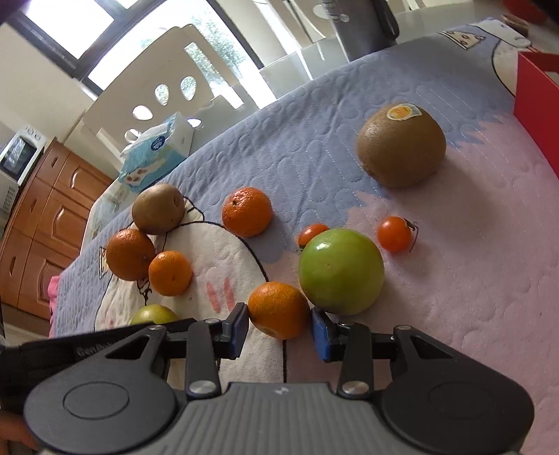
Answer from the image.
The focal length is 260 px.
Is the spot at (433, 294) further back in the scene than the spot at (69, 137)?

no

What depth does the camera see the spot at (225, 347) at?

3.7 inches

How far into the scene is the spot at (412, 198), counting from the camera?

6.4 inches

Taking the spot at (231, 189) as the closer one, how much farther is the spot at (107, 288)?

1.9 inches

